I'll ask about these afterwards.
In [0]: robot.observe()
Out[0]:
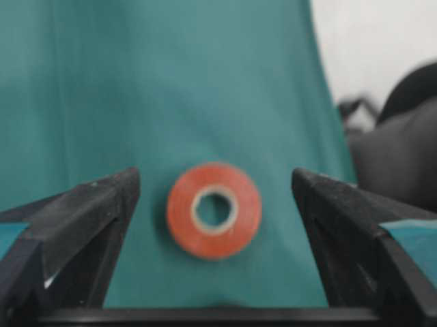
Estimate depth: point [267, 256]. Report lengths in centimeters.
36.1 cm.

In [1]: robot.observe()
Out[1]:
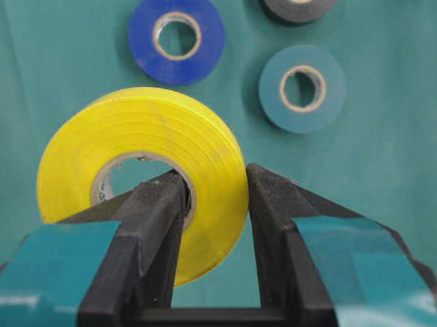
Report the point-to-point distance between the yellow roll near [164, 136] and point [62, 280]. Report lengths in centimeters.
7.4 cm.

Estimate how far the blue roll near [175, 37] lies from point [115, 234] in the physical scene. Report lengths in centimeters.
29.5 cm.

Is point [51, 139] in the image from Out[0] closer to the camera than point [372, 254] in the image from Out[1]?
No.

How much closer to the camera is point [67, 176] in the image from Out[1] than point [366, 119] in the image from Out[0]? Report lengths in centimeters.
103.5 cm.

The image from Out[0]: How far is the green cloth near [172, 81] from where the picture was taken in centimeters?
37.5 cm.

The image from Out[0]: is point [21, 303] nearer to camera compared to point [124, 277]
Yes.

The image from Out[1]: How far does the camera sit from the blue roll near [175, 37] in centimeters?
35.7 cm.

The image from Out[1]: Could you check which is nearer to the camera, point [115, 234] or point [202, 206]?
Point [115, 234].

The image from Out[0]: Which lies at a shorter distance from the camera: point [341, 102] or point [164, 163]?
Point [164, 163].

